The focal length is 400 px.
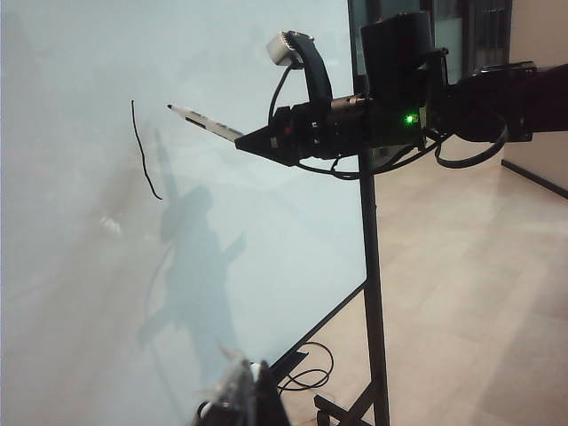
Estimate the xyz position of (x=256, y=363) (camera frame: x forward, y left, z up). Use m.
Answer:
(0.738, 0.064, -0.273)

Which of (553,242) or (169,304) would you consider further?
(553,242)

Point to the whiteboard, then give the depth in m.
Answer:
[79,293], 0.480 m

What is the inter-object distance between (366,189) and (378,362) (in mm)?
520

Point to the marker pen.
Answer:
[205, 123]

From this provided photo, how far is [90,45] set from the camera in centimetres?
44.4

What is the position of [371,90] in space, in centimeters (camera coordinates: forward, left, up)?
(36.6, -7.2, 11.3)

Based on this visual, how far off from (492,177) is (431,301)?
183.4 centimetres

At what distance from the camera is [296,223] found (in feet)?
2.488

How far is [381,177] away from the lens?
3.734 metres

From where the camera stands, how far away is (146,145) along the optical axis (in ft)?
1.680

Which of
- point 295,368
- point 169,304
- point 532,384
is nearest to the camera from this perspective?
point 169,304

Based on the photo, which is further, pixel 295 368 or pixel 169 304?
pixel 295 368

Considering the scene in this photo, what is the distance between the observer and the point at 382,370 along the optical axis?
1.133 m

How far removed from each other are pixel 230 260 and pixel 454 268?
1857mm

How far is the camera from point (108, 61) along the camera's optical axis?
0.461 meters

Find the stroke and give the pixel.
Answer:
(142,153)

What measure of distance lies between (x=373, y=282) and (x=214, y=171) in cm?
57.6

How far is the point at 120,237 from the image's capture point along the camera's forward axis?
0.506 meters

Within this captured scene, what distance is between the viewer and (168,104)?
0.525 meters
